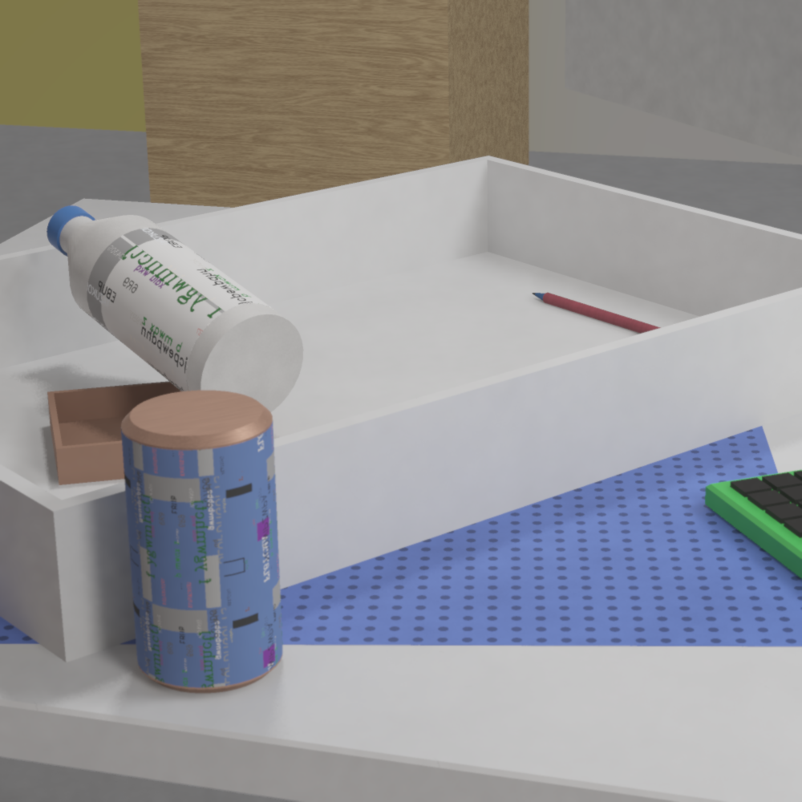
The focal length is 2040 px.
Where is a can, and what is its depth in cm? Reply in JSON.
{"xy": [203, 540], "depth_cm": 87.5}
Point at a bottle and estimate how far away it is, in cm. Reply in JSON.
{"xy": [176, 307], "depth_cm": 115.0}
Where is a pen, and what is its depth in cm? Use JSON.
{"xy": [595, 313], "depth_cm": 139.4}
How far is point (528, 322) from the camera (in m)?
1.40
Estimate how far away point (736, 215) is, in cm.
497.6
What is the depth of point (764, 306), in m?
1.18
